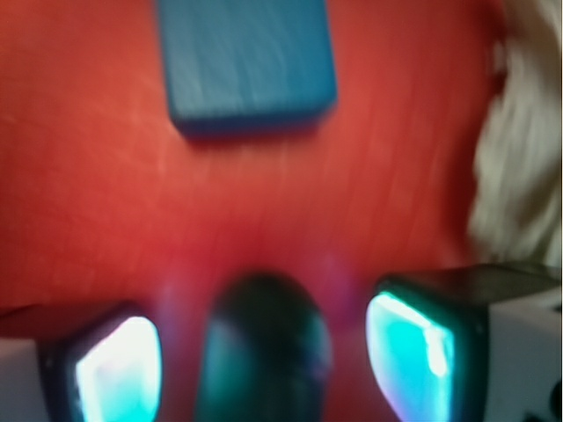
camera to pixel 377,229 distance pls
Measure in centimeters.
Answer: 7.3 cm
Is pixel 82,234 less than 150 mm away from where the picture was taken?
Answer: yes
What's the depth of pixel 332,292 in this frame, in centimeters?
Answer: 7.2 cm
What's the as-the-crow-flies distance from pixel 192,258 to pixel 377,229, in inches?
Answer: 1.8 in
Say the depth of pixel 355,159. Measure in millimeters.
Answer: 72 mm
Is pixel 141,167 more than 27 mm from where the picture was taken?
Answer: yes
